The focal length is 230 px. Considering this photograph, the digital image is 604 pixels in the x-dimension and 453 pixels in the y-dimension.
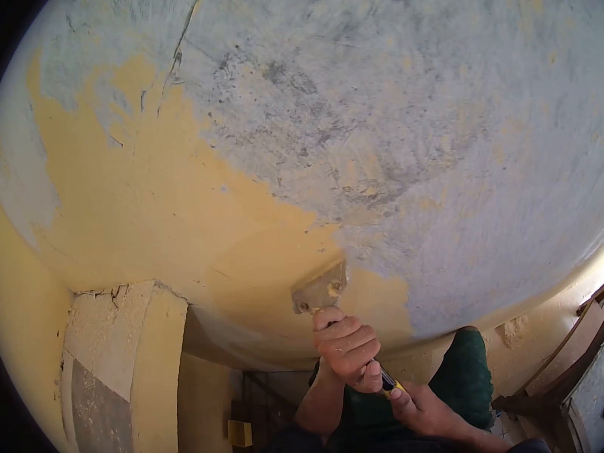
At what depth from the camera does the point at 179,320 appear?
1.083 ft

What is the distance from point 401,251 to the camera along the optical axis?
0.23 meters

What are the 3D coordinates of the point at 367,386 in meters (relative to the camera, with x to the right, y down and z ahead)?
(0.064, 0.173, 0.197)

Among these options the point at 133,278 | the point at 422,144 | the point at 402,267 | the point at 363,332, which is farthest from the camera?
the point at 133,278

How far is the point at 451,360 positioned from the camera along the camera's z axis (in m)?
0.53

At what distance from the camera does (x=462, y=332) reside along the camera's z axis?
1.864ft

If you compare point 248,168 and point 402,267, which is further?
point 402,267

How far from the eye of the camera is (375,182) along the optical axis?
16.4 cm

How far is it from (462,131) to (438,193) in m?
0.06

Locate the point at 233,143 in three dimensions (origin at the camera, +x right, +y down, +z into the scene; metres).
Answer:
(-0.046, -0.054, 0.141)

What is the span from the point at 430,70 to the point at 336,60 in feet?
0.18

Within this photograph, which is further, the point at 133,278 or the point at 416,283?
the point at 133,278

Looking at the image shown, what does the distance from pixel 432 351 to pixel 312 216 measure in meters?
1.18

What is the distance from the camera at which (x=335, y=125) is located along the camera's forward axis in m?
0.13

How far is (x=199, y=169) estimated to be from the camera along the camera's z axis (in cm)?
15.7

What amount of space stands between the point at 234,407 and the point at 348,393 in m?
1.04

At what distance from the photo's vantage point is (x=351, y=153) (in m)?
0.15

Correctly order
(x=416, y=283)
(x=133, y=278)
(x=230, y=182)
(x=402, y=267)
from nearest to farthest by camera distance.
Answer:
(x=230, y=182)
(x=402, y=267)
(x=416, y=283)
(x=133, y=278)

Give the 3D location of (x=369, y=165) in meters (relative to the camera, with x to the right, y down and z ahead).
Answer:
(0.046, -0.043, 0.153)

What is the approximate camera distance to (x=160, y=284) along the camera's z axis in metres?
0.32

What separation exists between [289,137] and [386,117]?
0.205ft

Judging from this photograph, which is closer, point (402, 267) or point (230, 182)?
point (230, 182)

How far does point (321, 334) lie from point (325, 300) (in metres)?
0.04
